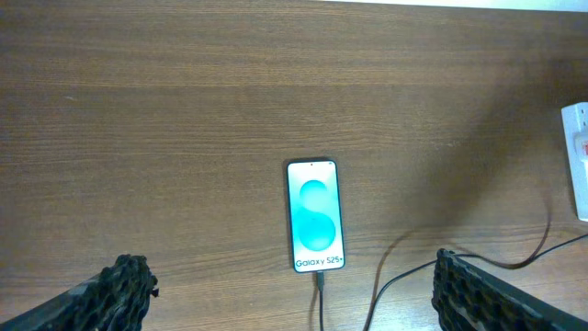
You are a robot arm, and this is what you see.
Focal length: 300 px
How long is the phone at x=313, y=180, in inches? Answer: 6.2 inches
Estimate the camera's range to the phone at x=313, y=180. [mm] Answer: 442 millimeters
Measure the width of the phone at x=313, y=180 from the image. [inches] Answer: 2.9 inches
